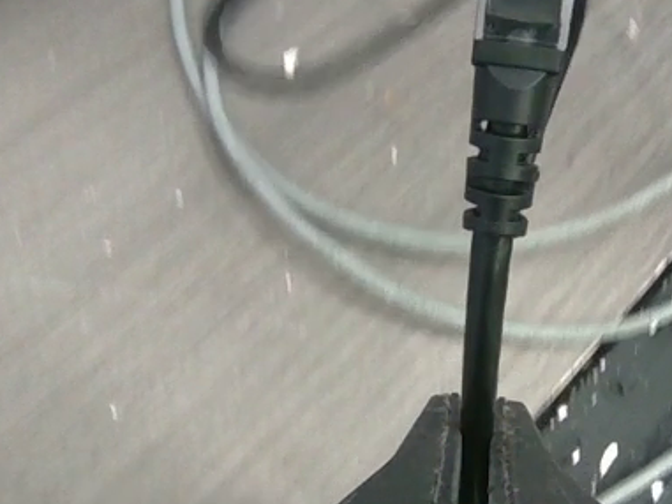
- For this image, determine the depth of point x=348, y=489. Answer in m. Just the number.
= 0.302
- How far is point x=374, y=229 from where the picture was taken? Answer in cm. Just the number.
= 34.1
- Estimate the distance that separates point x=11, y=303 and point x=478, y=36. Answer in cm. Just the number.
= 26.4
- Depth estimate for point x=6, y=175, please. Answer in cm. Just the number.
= 33.1
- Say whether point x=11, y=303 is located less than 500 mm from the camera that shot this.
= Yep.
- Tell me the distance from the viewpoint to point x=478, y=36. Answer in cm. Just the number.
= 9.4
